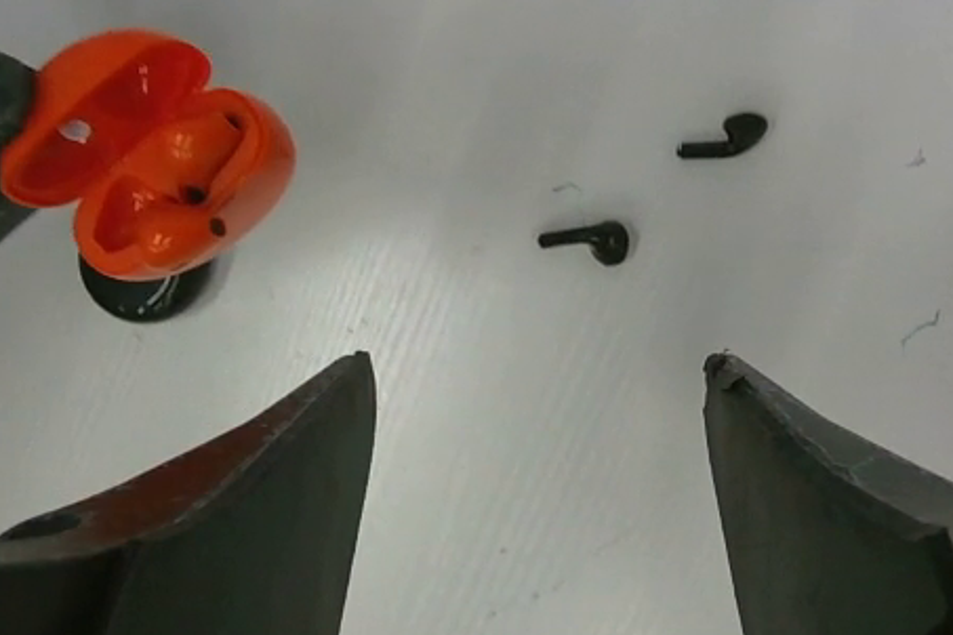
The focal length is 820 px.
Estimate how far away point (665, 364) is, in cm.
29.8
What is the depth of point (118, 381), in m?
0.321
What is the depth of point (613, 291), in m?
0.300
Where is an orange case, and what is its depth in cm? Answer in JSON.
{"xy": [173, 165], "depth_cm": 16.2}
